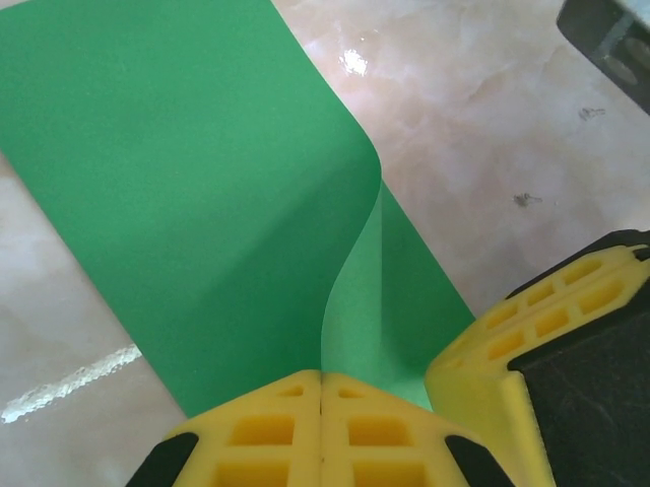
camera-to-pixel (220, 33) distance (millimeters)	131
the light glare at (353, 61) camera distance (millimeters)	142
the sheet at (203, 203) range from camera (millimeters)	123
